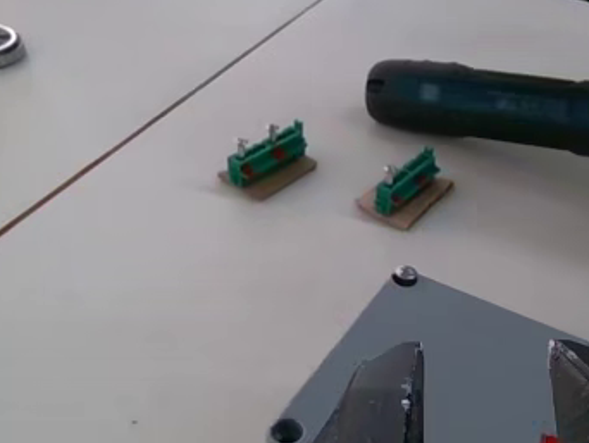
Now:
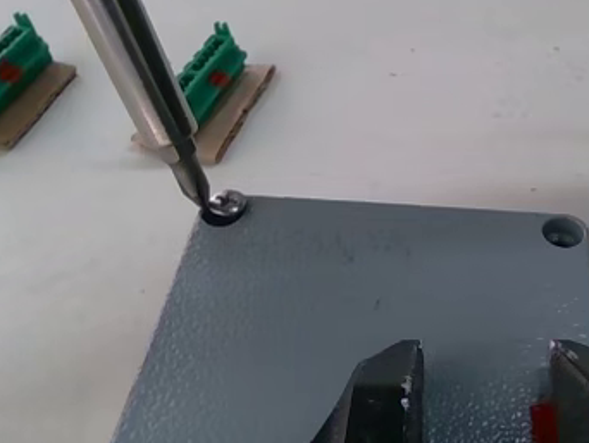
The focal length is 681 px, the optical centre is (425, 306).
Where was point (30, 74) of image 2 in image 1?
[289, 159]
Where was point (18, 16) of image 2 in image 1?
[296, 121]
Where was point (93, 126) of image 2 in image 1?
[318, 203]
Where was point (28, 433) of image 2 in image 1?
[228, 376]
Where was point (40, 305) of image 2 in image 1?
[255, 303]
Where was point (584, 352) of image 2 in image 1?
on the gripper
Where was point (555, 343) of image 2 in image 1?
on the gripper
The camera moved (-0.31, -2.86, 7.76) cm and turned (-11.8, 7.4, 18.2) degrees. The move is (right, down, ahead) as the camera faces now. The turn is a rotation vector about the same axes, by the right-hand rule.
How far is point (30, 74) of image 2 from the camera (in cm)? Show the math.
Same point in image 1: (289, 159)
Lens distortion: too large to triangulate
Depth by eye ≈ 23.5 cm
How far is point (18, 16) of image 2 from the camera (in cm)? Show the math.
Same point in image 1: (296, 121)
Lens distortion: too large to triangulate
Depth by eye ≈ 23.0 cm
